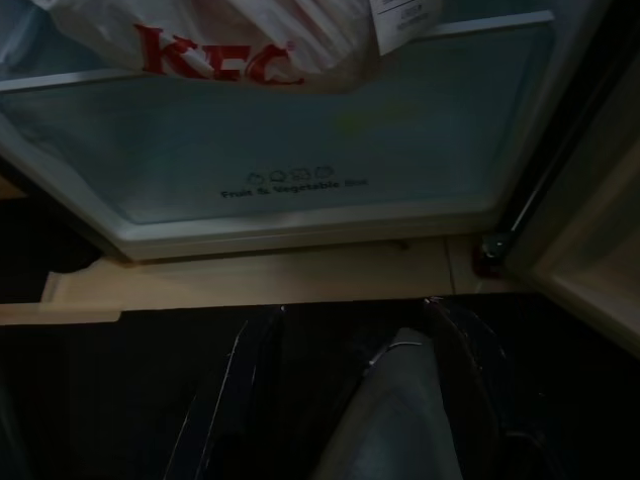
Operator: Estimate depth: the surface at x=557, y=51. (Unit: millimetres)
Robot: Around 300 millimetres.
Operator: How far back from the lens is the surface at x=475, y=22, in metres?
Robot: Depth: 0.294 metres.
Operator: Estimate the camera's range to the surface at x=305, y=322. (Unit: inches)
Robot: It's roughly 20.8 inches from the lens.
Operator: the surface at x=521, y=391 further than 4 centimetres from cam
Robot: yes
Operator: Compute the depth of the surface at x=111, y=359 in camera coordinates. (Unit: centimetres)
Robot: Roughly 53.9 centimetres.
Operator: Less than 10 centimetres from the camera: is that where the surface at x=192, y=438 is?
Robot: yes
